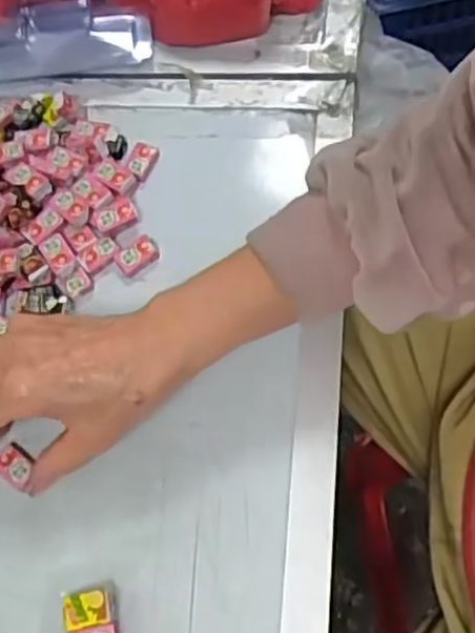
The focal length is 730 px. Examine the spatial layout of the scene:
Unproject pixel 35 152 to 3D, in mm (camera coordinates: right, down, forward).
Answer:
(-140, -113, 491)

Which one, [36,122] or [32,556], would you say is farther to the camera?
[36,122]

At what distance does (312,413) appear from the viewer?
0.411 m

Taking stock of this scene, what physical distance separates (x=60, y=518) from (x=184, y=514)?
0.071m

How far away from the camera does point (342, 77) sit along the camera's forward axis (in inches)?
19.88

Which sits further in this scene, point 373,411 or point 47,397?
point 373,411

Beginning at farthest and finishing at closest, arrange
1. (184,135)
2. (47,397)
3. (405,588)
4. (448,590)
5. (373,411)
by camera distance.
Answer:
1. (405,588)
2. (373,411)
3. (184,135)
4. (448,590)
5. (47,397)

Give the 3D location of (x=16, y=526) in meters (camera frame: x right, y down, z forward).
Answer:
(-0.126, 0.119, 0.414)

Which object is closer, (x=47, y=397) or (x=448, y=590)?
(x=47, y=397)

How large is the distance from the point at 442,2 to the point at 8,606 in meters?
0.749

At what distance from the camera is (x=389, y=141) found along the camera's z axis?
367mm

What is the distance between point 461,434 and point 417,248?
0.494 feet

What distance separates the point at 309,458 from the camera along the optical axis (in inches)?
16.01

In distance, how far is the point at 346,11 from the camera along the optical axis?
52.0 cm

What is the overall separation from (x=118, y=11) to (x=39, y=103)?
98mm

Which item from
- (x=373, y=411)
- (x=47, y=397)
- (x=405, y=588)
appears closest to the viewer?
(x=47, y=397)

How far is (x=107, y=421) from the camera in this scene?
376 mm

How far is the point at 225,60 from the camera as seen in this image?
52.0 centimetres

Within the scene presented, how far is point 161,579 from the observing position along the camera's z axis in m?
0.395

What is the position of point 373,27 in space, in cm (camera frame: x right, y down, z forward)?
(11.2, -23.8, 59.6)

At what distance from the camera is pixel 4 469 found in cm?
41.8

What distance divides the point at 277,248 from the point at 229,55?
0.214 m

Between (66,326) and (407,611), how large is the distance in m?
0.752
